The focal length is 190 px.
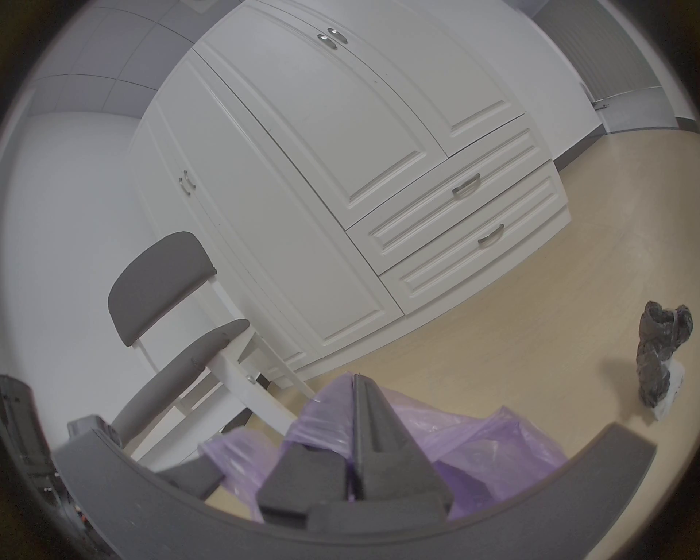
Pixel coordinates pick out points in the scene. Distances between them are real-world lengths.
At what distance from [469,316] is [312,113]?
0.828 m

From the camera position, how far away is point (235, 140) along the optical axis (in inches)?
20.70

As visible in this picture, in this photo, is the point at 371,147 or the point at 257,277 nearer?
the point at 371,147

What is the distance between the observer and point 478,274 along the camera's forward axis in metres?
0.585

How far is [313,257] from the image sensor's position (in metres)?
0.637

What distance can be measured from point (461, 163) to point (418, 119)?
0.619 ft

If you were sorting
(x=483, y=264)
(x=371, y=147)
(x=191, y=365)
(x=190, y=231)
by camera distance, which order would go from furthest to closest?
(x=190, y=231), (x=483, y=264), (x=371, y=147), (x=191, y=365)

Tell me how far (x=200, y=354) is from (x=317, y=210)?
52.3cm

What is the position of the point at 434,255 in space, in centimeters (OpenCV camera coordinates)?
(27.2, -7.9, 57.7)

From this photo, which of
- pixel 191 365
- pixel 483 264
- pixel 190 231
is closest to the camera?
pixel 191 365

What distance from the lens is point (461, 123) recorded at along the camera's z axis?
0.429m

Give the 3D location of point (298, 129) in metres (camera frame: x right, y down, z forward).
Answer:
(-0.166, -0.483, 0.500)

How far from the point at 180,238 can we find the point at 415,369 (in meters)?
0.817

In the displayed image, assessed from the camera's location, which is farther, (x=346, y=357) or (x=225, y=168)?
(x=346, y=357)

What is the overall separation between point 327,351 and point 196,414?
2.083 ft

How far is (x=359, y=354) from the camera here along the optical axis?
2.500 feet

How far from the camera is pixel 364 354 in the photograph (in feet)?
2.497

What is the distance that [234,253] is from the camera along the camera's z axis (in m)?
0.673

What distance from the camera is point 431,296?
628mm

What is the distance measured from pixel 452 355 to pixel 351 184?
58.4cm

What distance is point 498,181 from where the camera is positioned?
460mm

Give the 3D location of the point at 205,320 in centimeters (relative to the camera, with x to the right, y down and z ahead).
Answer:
(-74.0, 20.4, 81.3)
